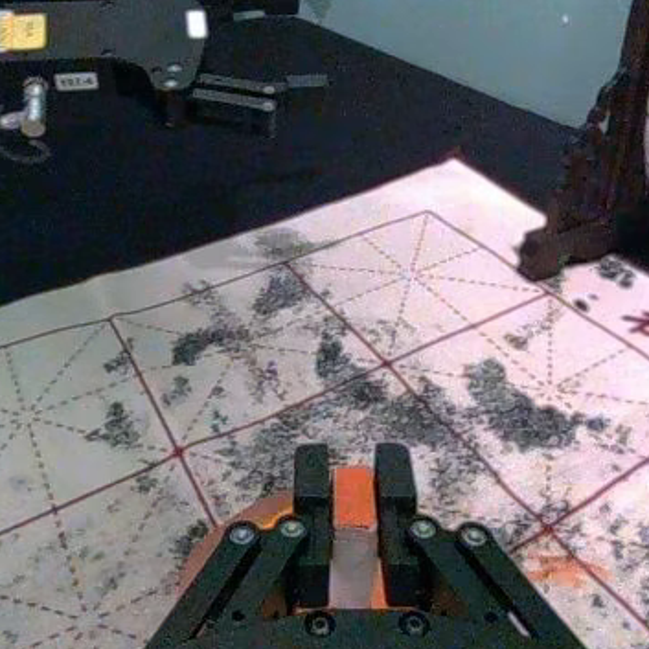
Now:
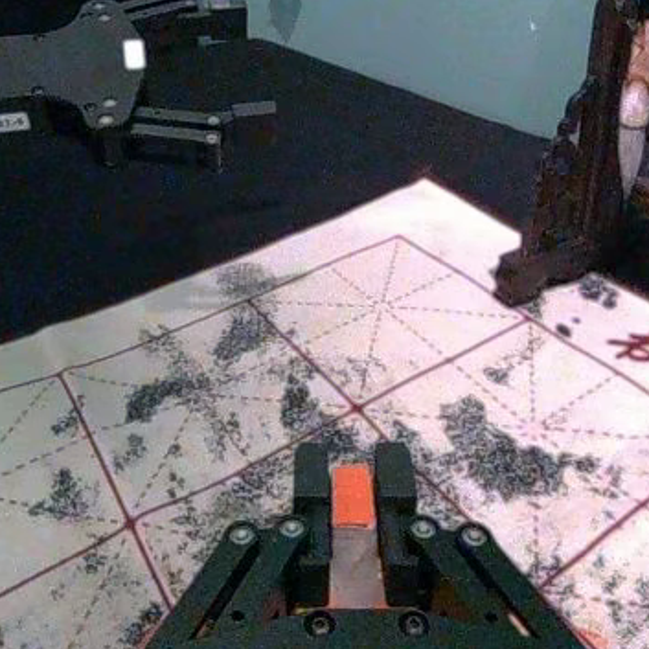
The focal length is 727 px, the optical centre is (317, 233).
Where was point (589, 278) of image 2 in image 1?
[607, 259]
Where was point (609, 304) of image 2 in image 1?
[625, 283]
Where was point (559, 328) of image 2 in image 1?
[577, 303]
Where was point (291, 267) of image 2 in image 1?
[326, 234]
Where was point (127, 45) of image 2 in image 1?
[190, 15]
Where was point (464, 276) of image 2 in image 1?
[489, 251]
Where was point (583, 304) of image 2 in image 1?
[601, 282]
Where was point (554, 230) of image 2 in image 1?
[577, 212]
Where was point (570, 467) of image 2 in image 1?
[582, 426]
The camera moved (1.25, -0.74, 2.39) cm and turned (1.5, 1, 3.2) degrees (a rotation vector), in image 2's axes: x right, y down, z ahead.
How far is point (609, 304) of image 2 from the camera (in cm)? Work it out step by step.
In image 1: (625, 283)
Lens distortion: small
Without the rotation = (625, 283) rotated by (-1.5, -1, -3.2) degrees = (614, 285)
Parallax in y = 285 - 304 = -19 px
Pixels from centre = 285 - 233 = 52 px
Depth = (focal length × move down - pixels from centre × move ahead) / parallax = (727 × (-0.74) - 52 × 2.39) / (-19) = (-537.98 - 124.28) / (-19) = -662.26 / (-19) = 34.9 cm
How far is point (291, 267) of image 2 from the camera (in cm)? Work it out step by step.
In image 1: (326, 234)
Lens distortion: small
Without the rotation = (326, 234) rotated by (-1.5, -1, -3.2) degrees = (314, 253)
Parallax in x = 314 - 291 = 23 px
Pixels from centre = 314 - 317 = -3 px
Depth = (focal length × move right - pixels from centre × move ahead) / parallax = (727 × 1.25 - (-3) × 2.39) / 23 = (908.75 - (-7.17)) / 23 = 915.92 / 23 = 39.8 cm
